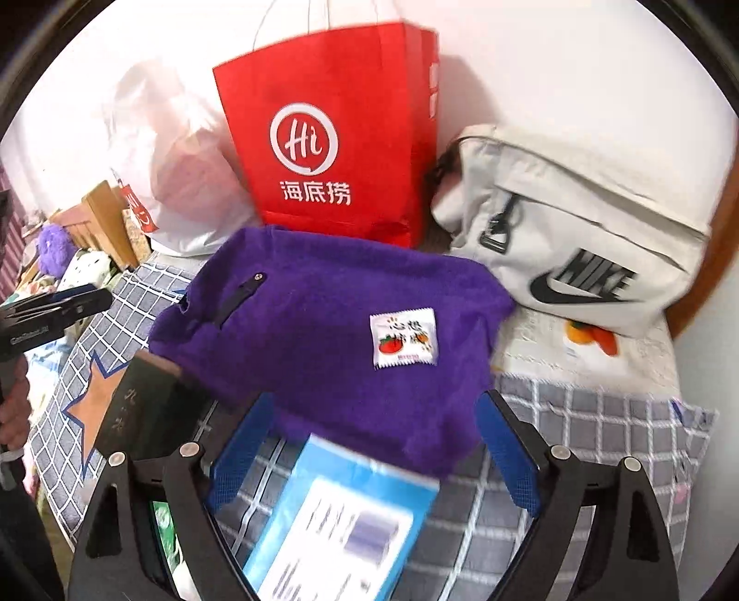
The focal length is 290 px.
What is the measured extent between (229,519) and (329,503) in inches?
4.80

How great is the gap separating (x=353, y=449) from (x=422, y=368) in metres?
0.109

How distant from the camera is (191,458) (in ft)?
0.200

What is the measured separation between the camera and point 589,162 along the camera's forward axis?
18.6cm

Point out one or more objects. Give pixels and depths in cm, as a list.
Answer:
- white Nike bag (573, 241): 21.4 cm
- blue box (342, 513): 13.6 cm

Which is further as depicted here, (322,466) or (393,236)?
(393,236)

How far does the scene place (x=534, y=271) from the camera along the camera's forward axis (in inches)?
9.86

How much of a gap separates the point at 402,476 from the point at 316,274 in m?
0.252

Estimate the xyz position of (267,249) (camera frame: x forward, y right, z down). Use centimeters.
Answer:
(35.4, -14.5, -8.6)

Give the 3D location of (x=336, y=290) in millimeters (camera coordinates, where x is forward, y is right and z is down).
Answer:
(320, -45, -28)

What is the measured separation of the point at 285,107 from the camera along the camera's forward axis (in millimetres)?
222

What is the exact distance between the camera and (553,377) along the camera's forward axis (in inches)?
9.40

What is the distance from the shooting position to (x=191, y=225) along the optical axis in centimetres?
32.9

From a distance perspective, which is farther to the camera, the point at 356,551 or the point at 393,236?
the point at 393,236

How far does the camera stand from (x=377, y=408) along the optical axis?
23.4 cm

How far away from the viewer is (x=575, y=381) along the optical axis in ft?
0.765

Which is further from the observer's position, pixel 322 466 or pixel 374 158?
pixel 374 158

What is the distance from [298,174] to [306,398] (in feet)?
0.786
